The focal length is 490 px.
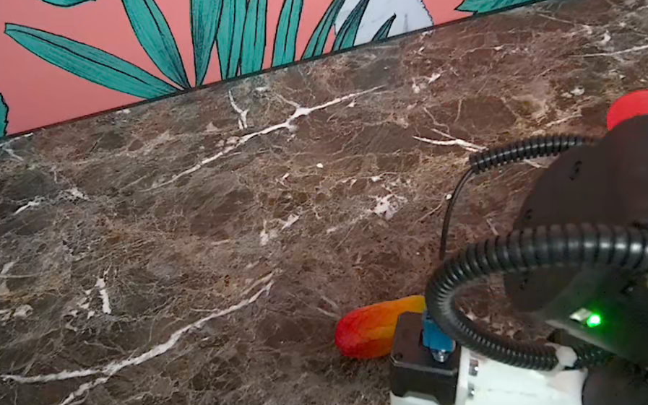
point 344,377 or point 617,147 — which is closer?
point 617,147

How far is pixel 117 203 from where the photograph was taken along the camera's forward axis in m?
0.504

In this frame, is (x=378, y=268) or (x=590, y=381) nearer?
(x=590, y=381)

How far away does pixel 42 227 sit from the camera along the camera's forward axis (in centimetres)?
49.4

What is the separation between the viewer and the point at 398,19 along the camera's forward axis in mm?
653

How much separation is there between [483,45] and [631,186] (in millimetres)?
526

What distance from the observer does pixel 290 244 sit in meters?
0.447

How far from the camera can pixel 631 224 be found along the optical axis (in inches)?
4.72

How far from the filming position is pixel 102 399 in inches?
14.79

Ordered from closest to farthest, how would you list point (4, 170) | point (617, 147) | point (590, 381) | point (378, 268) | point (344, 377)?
1. point (617, 147)
2. point (590, 381)
3. point (344, 377)
4. point (378, 268)
5. point (4, 170)

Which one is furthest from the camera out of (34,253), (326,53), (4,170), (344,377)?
(326,53)

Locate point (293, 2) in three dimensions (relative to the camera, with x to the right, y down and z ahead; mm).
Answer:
(-35, -226, 602)

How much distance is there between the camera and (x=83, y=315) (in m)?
0.425

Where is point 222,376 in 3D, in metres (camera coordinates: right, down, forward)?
(-0.078, 0.126, 0.377)

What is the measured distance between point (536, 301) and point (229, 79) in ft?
1.839

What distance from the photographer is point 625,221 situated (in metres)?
0.121

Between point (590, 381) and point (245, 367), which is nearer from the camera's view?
point (590, 381)

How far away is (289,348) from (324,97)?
0.957 feet

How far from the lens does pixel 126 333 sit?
0.409 metres

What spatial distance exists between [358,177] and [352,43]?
24.4 cm

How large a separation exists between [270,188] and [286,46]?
0.226 meters

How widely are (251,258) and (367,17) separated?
1.176 ft

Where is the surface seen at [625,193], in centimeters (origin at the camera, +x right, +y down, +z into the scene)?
(7.9, -0.2, 12.5)
